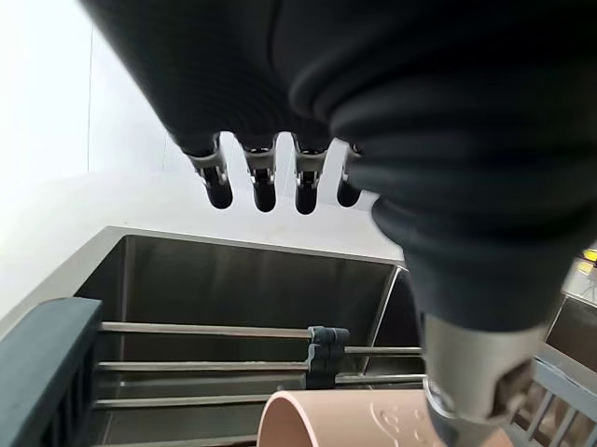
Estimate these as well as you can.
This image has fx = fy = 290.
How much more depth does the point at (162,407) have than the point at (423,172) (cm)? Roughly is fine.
~12 centimeters.
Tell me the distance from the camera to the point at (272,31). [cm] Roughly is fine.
~6 centimeters.
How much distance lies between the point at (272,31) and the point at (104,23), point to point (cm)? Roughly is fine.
~4 centimeters.
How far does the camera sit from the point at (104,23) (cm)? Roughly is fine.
~7 centimeters.
